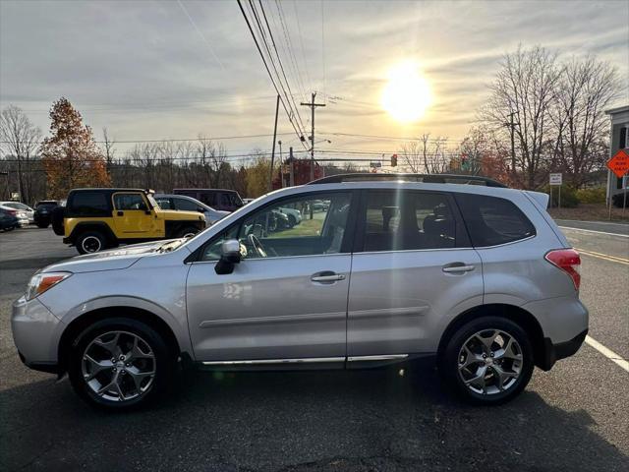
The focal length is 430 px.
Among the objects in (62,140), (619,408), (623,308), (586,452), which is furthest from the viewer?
(62,140)

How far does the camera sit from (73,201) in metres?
11.7

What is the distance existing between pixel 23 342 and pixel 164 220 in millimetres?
9574

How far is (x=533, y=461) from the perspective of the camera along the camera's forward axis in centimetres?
274

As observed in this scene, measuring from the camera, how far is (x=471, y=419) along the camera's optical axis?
10.7 ft

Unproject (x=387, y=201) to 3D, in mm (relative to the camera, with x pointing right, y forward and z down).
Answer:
(603, 3545, -288)

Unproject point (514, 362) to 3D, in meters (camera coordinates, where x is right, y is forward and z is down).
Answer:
(1.61, 3.46, 1.02)

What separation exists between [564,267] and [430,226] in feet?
3.60

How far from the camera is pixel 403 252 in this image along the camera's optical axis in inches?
134

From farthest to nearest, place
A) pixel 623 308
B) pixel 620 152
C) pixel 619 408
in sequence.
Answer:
pixel 620 152 → pixel 623 308 → pixel 619 408

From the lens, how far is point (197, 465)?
8.90ft

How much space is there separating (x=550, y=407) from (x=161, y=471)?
292 centimetres

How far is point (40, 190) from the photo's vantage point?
66312 mm

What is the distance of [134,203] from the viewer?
39.7ft

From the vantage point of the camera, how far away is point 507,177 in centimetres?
4541

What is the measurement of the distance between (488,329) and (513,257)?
2.00 feet

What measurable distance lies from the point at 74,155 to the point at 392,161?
105ft

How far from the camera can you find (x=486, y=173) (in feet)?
157

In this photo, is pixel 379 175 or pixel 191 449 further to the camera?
pixel 379 175

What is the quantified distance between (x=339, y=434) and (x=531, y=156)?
152ft

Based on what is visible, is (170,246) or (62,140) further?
(62,140)

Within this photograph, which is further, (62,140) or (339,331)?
(62,140)

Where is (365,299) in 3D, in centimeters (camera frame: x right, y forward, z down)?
(39, 329, 49)
